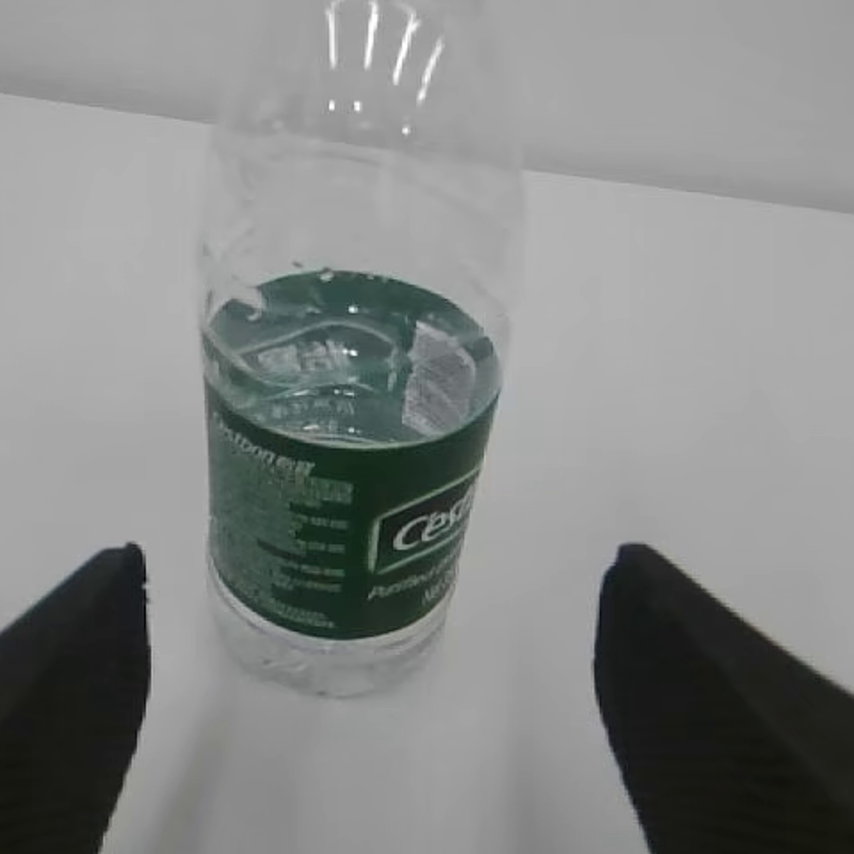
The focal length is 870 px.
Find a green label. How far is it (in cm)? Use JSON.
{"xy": [335, 538], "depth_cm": 16.5}
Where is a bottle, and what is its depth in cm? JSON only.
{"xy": [363, 226], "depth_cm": 38.4}
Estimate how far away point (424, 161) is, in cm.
44.3
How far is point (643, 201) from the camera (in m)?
0.423
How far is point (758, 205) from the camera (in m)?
0.430
